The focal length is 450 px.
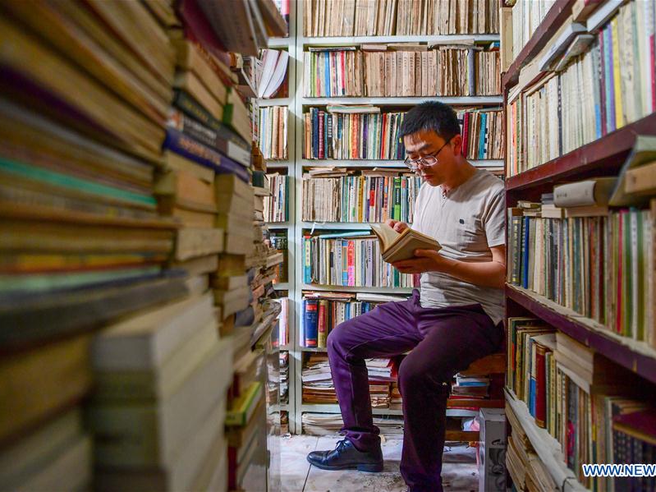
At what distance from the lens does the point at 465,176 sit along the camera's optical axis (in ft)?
5.98

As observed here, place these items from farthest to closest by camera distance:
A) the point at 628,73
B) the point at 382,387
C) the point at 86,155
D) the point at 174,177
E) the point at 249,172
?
the point at 382,387 > the point at 249,172 > the point at 628,73 > the point at 174,177 > the point at 86,155

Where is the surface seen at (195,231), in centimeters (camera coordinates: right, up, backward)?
(-19, 2, -66)

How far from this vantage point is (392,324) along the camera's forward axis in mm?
1858

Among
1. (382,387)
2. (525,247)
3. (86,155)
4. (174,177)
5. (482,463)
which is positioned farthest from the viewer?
(382,387)

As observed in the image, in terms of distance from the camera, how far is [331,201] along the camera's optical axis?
2.24 meters

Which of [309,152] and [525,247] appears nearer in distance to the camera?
[525,247]

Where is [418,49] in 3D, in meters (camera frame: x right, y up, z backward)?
(0.44, 0.96, -2.19)

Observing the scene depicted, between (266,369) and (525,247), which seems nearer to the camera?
(266,369)

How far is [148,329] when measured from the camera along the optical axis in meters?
0.39

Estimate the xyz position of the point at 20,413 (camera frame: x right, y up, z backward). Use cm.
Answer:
(-22, -12, -33)

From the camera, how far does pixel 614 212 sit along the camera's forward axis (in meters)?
0.85

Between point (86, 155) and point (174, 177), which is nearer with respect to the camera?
point (86, 155)

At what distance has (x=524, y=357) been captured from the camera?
4.55 ft

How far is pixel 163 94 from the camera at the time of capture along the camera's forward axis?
1.97 ft

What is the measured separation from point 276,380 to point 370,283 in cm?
86

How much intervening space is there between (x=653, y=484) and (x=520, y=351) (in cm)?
66

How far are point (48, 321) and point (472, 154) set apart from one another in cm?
207

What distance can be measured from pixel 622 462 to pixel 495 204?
981mm

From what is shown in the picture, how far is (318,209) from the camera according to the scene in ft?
7.40

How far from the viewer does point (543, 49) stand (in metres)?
1.21

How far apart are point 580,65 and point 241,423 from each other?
103 centimetres

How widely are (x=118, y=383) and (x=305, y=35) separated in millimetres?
2171
